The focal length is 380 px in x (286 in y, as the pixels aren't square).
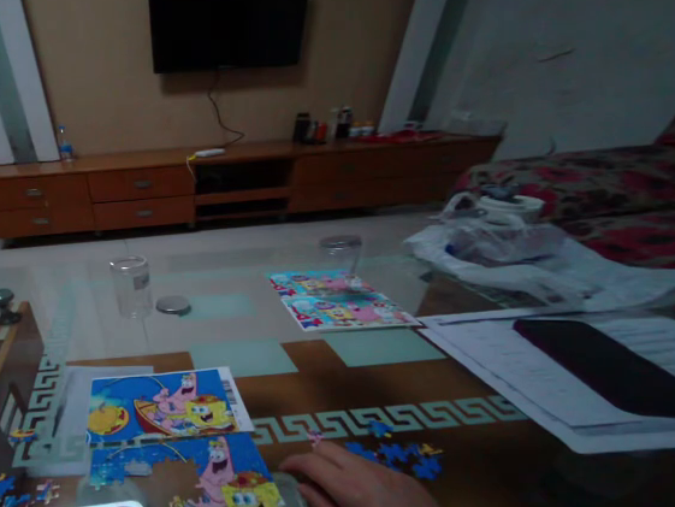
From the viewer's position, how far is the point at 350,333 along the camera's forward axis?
558 millimetres

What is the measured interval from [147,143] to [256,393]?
1.661 m

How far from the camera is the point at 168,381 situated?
38.6 cm

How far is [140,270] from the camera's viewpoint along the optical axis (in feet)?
1.516

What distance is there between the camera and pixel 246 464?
32.0 centimetres

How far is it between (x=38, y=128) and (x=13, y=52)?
38.0cm

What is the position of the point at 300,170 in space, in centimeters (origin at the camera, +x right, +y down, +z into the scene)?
(-15.6, -49.3, 184.4)

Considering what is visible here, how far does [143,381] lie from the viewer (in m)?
0.374

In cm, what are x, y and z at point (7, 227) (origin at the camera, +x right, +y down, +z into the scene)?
(-136.1, -18.1, 127.3)

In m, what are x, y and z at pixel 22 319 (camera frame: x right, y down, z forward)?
(-0.551, 0.160, 0.539)

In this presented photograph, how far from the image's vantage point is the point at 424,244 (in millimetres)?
834

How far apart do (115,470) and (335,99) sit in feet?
7.783

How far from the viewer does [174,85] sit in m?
1.715

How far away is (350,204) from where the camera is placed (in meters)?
2.152

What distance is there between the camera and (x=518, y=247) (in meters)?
0.742
